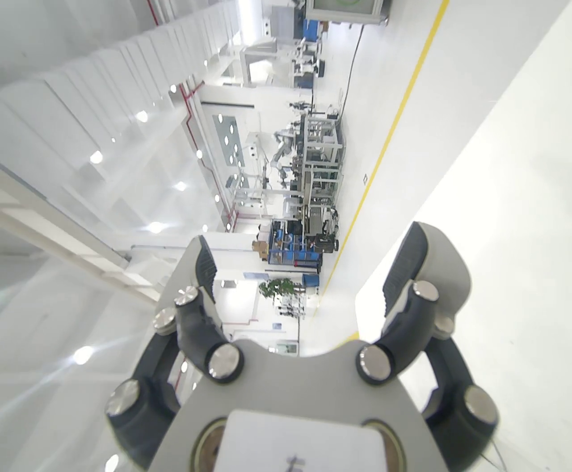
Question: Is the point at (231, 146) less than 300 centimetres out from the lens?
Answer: No.

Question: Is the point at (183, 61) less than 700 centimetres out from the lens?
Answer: Yes.

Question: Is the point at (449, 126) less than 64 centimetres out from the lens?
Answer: No.

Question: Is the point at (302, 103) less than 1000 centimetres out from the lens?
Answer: Yes.

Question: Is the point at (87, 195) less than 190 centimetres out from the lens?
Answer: No.

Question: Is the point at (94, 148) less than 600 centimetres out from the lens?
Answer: Yes.

